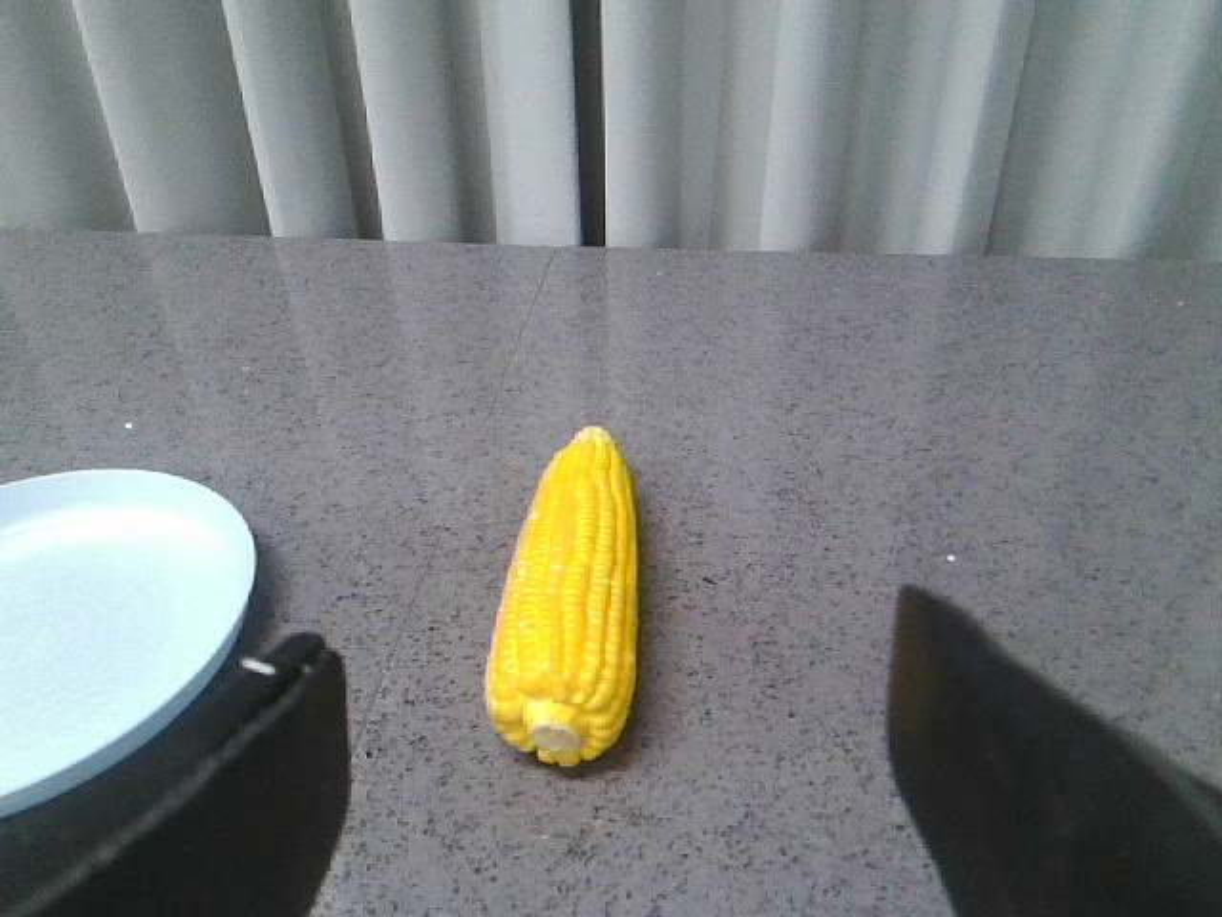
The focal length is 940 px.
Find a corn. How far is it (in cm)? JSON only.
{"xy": [562, 658], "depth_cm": 30.8}
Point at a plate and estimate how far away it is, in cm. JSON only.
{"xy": [125, 564], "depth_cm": 41.3}
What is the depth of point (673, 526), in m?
0.431
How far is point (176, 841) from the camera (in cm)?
7.5
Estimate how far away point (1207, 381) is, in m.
0.525
